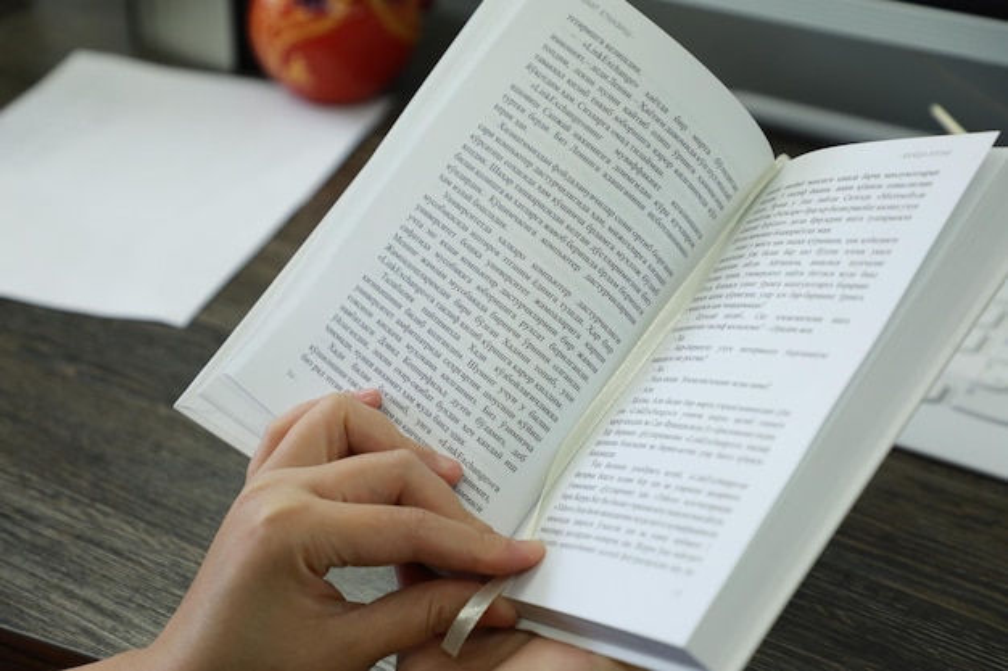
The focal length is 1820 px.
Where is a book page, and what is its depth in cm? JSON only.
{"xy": [744, 385], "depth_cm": 55.2}
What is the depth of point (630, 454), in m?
0.562
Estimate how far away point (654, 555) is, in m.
0.527
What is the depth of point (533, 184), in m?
0.590
